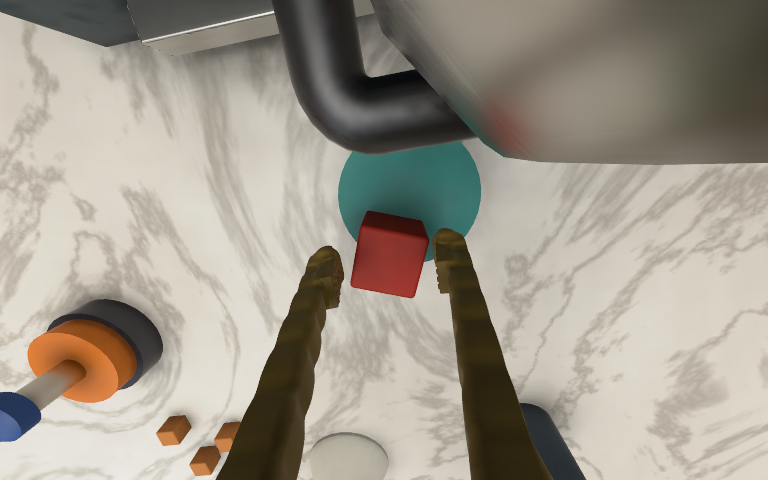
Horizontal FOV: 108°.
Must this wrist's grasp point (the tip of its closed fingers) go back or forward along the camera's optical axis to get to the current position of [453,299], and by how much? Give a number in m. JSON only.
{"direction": "back", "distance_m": 0.068}

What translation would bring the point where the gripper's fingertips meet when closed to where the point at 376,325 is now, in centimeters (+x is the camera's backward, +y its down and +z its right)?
(-14.2, 8.5, -1.0)

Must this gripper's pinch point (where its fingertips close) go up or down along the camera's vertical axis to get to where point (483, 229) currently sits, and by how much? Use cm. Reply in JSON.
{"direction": "up", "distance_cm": 2.1}

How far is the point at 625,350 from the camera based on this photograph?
315mm

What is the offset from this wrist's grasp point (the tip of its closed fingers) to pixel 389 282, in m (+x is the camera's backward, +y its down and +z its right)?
(-0.016, 0.018, 0.002)

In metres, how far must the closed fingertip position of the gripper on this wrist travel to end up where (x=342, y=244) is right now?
0.120

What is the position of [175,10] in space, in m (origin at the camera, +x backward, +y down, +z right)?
(-0.177, -0.145, -0.132)

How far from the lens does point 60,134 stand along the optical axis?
258 millimetres

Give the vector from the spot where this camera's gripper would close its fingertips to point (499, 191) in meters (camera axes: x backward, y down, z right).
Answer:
(-0.089, -0.056, 0.106)

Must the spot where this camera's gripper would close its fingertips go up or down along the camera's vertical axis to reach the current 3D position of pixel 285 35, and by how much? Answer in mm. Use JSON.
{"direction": "up", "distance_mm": 60}

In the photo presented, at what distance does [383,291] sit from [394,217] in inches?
2.22

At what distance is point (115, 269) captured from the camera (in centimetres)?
30.3

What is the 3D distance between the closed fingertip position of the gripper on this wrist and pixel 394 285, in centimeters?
2.7

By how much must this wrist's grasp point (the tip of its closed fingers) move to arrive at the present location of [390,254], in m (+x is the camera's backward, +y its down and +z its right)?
(-0.010, -0.001, 0.002)

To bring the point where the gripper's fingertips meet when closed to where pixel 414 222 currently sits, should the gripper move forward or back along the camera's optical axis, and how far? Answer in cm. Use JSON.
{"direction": "forward", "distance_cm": 3.6}

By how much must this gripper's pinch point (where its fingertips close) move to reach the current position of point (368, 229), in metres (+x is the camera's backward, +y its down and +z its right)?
(-0.005, -0.017, -0.012)

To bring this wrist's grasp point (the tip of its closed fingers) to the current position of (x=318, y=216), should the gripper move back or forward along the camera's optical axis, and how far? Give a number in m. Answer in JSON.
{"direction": "forward", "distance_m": 0.102}

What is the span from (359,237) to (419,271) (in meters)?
0.046

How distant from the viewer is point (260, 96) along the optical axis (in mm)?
242

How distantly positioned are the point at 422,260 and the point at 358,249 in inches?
1.67
